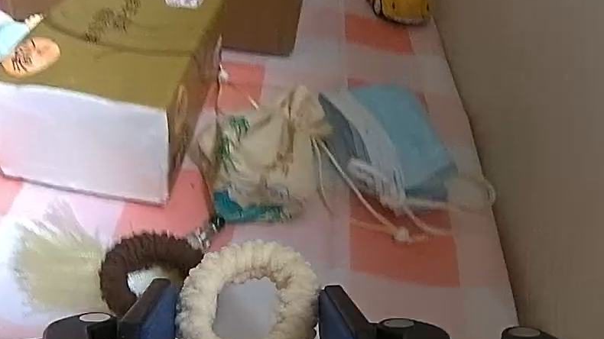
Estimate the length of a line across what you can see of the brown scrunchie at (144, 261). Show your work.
Physical size ≈ 4.2 cm
Edges: (100, 288), (189, 241)
Size in the image = √((189 − 100)² + (288 − 241)²) = 101 px
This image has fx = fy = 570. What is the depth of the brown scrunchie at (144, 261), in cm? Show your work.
Distance = focal length × physical size / size in the image = 570 × 4.2 / 101 = 23.7 cm
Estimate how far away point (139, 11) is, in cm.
30.5
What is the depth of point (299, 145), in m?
0.276
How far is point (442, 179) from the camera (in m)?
0.275
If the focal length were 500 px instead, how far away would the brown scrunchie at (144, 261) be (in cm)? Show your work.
Distance = focal length × physical size / size in the image = 500 × 4.2 / 101 = 20.8 cm
